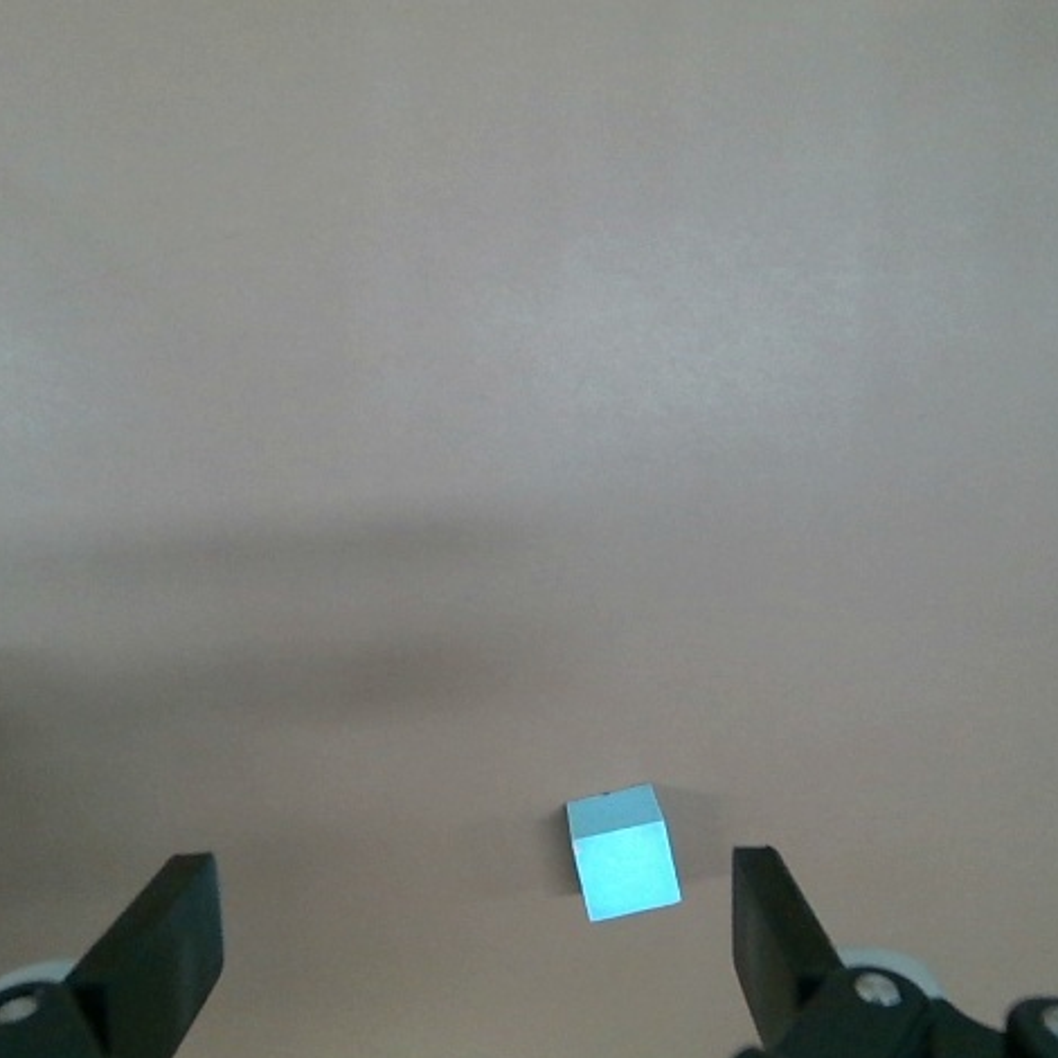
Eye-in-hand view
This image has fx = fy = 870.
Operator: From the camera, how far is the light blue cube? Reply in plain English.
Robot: The camera sees the light blue cube at a depth of 22.3 inches.
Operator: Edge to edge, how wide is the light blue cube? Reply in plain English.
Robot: In reality, the light blue cube is 2.4 inches wide.
